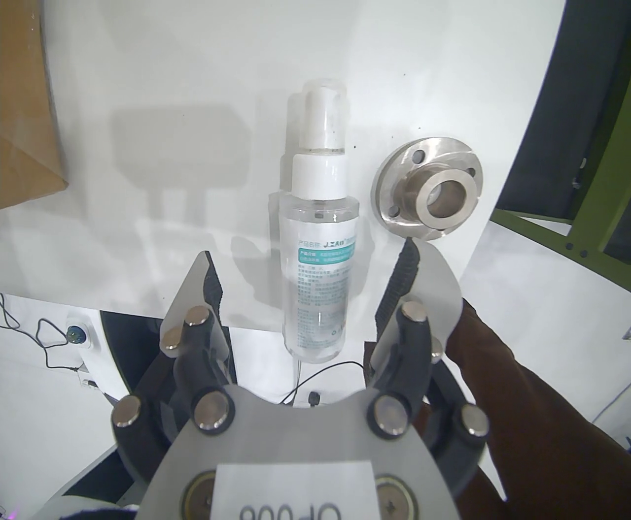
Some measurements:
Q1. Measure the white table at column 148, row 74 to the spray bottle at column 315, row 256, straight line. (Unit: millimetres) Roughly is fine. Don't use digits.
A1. one hundred twenty-three millimetres

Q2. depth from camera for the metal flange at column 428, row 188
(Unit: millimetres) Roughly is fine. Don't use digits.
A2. one hundred nine millimetres

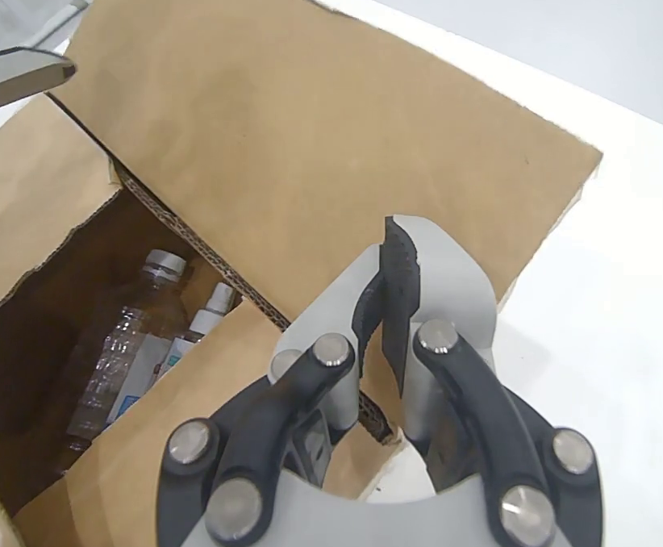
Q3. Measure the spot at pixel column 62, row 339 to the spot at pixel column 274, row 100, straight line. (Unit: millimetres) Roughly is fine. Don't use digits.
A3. two hundred forty-seven millimetres

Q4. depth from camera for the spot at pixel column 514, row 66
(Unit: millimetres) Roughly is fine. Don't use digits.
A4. three hundred sixty-nine millimetres

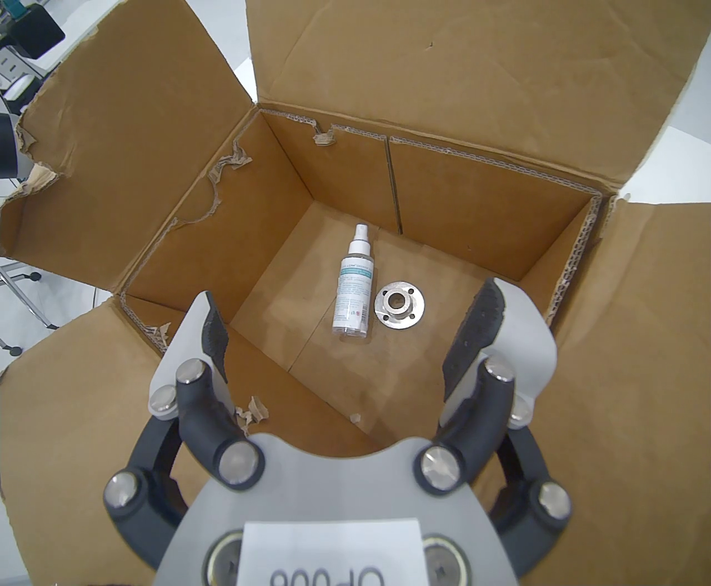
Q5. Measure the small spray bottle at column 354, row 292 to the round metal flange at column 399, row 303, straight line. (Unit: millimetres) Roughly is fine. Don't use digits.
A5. fifty-eight millimetres

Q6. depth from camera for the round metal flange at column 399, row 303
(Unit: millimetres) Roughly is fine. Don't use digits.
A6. three hundred thirteen millimetres

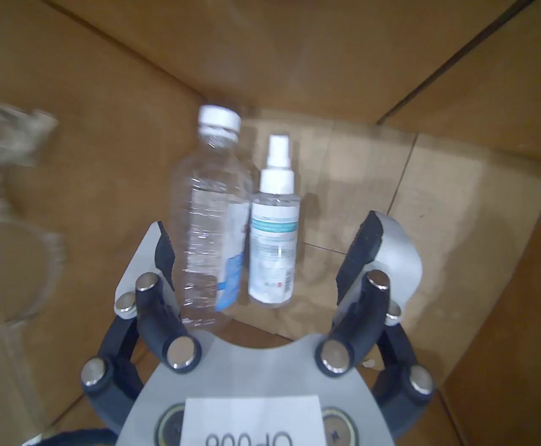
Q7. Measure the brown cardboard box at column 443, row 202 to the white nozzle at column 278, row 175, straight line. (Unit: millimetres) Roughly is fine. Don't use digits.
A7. one hundred thirty-two millimetres

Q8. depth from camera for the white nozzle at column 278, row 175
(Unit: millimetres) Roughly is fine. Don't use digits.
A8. one hundred forty-six millimetres

